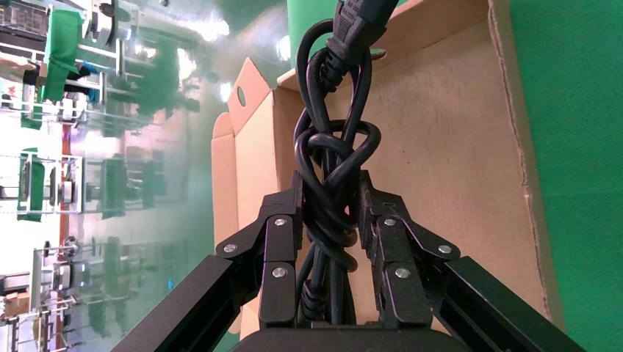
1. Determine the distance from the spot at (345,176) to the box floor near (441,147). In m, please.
0.150
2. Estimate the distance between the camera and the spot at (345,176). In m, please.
0.148
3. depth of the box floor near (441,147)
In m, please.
0.264
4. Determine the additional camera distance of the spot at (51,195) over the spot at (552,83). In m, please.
3.498
